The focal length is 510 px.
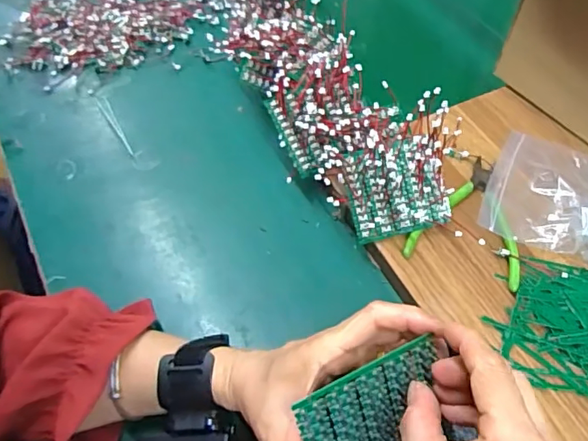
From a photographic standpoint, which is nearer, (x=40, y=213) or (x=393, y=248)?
(x=393, y=248)

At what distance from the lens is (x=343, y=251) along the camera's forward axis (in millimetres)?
484

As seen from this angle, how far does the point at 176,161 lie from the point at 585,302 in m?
0.42

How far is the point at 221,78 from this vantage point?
638mm

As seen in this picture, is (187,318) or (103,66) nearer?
(187,318)

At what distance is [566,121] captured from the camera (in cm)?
52.8

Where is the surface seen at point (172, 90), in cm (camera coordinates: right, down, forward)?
(-13.9, -15.4, 62.8)

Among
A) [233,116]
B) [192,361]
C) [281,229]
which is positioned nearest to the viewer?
[192,361]

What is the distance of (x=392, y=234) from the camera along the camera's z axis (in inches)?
17.98

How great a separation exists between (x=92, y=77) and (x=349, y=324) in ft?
1.58

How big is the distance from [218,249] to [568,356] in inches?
12.67

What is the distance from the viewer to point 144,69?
64.3 cm

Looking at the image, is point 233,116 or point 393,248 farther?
point 233,116

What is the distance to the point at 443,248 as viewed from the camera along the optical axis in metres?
0.46

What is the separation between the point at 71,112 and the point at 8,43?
0.15 m

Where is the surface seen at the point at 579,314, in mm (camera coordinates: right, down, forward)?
(243, 81, 405)

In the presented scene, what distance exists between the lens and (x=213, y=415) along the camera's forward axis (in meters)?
0.36

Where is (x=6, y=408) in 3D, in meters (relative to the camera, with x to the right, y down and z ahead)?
(-0.178, 0.118, 0.365)

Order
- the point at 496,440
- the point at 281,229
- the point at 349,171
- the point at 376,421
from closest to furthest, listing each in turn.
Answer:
the point at 496,440 < the point at 376,421 < the point at 349,171 < the point at 281,229

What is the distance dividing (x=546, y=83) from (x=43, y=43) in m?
0.59

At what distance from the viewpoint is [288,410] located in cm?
29.6

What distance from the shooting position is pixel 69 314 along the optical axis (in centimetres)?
38.0

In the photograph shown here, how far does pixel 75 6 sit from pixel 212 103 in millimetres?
252
